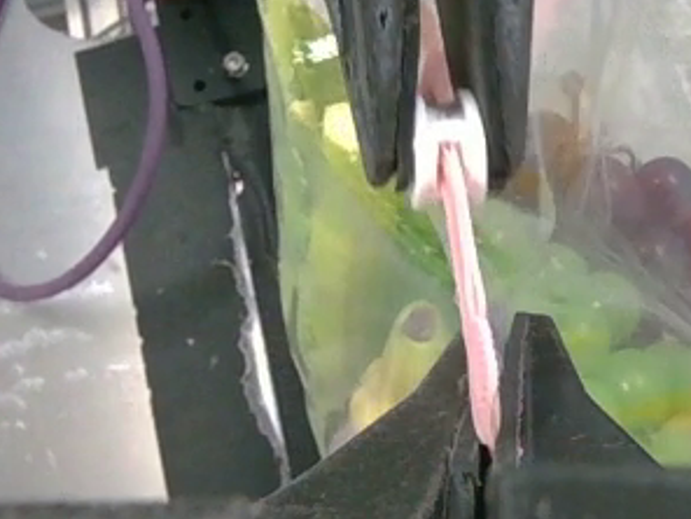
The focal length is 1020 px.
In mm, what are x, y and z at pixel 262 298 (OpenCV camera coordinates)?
(-36, 18, 497)

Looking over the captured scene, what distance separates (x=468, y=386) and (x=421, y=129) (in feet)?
0.13

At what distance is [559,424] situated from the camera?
0.315 feet

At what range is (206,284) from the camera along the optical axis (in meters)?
0.51

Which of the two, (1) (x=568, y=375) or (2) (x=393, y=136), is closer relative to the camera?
(1) (x=568, y=375)

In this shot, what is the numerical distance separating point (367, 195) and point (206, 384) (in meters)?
0.32

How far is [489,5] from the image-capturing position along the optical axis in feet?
0.41

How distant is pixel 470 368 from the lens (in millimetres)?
115

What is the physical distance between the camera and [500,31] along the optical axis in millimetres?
126

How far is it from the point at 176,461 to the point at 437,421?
1.333ft

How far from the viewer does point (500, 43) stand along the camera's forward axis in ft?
0.42

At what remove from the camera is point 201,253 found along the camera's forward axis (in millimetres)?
510

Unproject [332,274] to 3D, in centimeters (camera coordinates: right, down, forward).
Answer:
(-0.2, 0.3, 19.9)

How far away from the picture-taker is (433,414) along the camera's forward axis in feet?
0.33

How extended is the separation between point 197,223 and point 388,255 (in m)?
0.33

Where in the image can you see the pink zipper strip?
[468, 279]
